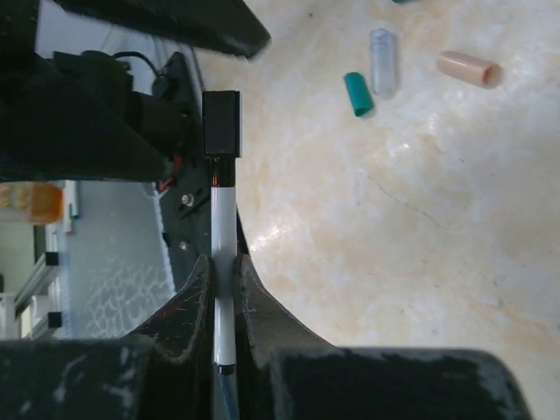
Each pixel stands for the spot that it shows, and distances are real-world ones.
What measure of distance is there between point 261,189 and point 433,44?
0.172 meters

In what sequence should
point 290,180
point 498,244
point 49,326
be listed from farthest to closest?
point 49,326
point 290,180
point 498,244

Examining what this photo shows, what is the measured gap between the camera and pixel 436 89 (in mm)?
250

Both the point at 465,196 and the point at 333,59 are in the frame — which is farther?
the point at 333,59

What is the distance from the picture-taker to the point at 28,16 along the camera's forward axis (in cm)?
14.5

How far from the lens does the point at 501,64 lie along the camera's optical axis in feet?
0.744

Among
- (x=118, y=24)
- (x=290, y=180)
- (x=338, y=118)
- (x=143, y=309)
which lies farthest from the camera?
(x=143, y=309)

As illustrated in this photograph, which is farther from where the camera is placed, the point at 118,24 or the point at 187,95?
the point at 187,95

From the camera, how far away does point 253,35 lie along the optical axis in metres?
0.113

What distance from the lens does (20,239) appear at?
4349mm

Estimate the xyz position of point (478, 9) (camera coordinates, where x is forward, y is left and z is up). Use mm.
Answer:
(237, -113, 115)

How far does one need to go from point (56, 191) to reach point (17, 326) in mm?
371

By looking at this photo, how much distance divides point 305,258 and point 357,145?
0.094 metres

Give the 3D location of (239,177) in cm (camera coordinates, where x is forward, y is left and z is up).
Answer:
(37.7, 4.0, 3.1)

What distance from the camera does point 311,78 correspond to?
323 mm

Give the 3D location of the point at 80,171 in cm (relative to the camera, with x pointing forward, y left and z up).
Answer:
(16.0, 8.5, 1.6)

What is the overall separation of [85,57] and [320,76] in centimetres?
21.6

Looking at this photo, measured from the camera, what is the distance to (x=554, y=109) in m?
0.209

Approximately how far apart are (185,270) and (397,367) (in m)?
0.403

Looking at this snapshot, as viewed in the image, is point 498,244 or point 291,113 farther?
point 291,113

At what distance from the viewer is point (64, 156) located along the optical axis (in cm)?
15.7

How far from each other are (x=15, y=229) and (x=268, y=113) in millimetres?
5238

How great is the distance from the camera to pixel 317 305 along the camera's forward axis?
0.300 m
